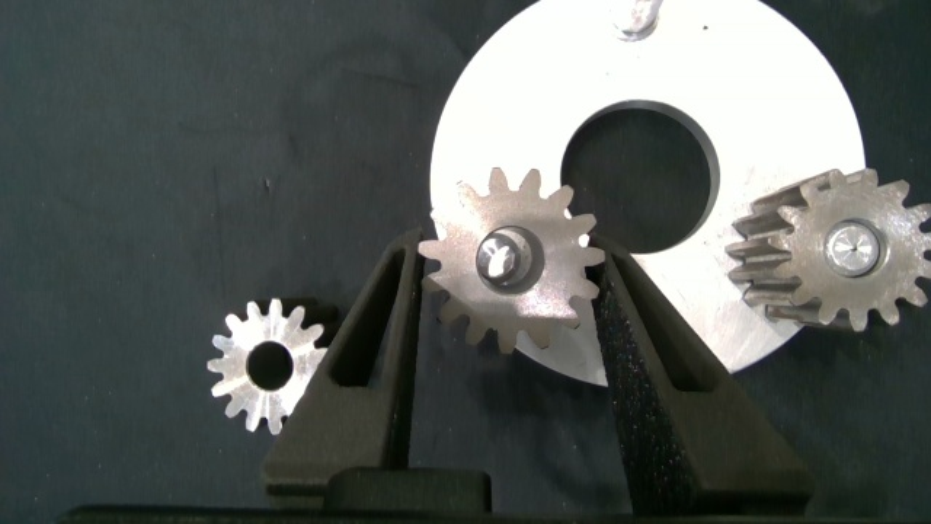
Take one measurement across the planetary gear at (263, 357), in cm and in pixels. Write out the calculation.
Real span ≈ 3.8 cm
Opposite edges: (228, 415), (291, 312)
Span in pixels = sqrt((291 - 228)^2 + (415 - 312)^2) = 121 px
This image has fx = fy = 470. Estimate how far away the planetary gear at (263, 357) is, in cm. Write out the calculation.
Depth = focal length * real span / span in pixels = 470 * 3.8 / 121 = 14.8 cm
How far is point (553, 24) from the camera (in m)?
0.163
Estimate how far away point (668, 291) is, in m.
0.153
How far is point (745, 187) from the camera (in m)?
0.154
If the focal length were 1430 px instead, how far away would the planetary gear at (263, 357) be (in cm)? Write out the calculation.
Depth = focal length * real span / span in pixels = 1430 * 3.8 / 121 = 44.9 cm
